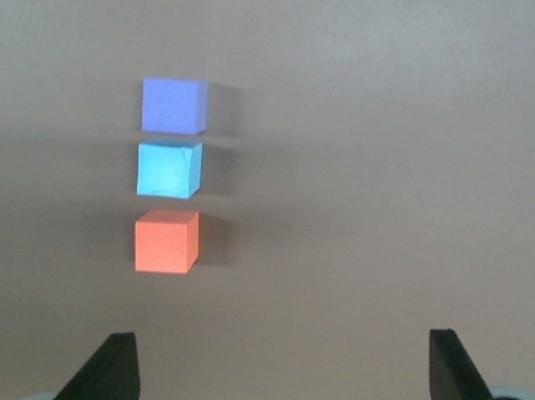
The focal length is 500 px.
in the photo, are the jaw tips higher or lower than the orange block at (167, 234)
Lower

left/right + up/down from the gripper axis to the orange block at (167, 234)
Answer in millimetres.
Left 161 millimetres and down 77 millimetres

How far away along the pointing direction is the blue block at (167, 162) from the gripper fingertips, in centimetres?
40.6 centimetres

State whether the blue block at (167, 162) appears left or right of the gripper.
Left

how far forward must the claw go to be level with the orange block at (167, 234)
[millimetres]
413 millimetres

